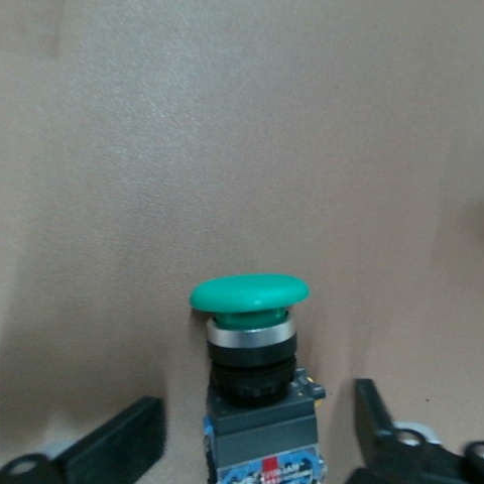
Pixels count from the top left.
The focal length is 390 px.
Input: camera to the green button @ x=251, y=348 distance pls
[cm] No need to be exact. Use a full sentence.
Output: The green button @ x=251, y=348 appears at a camera distance of 12 centimetres.
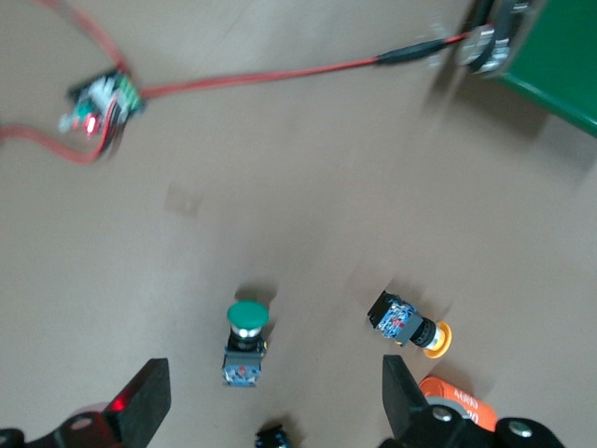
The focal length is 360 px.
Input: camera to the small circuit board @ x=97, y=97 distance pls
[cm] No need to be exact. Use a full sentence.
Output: The small circuit board @ x=97, y=97 appears at a camera distance of 27 centimetres.
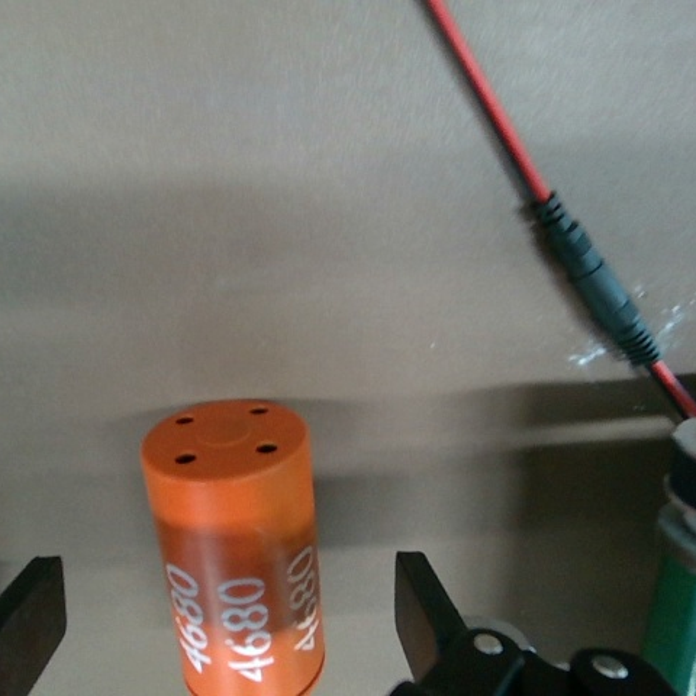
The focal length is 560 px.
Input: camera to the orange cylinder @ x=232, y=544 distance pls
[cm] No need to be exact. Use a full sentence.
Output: The orange cylinder @ x=232, y=544 appears at a camera distance of 14 centimetres.
